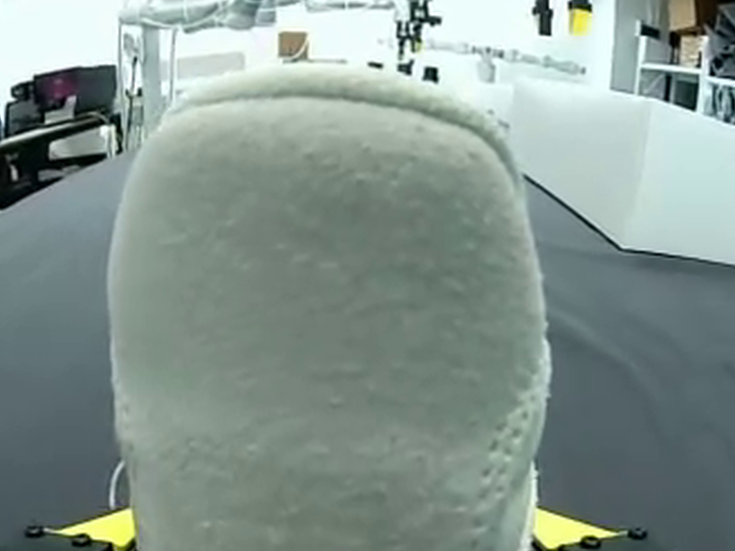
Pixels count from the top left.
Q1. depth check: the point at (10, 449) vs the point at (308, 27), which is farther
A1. The point at (308, 27)

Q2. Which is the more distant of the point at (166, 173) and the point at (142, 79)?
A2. The point at (142, 79)

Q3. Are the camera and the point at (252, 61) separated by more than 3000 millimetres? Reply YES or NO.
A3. YES

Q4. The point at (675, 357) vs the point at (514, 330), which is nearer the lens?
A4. The point at (514, 330)

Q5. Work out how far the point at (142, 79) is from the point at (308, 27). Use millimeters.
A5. Around 2444 millimetres

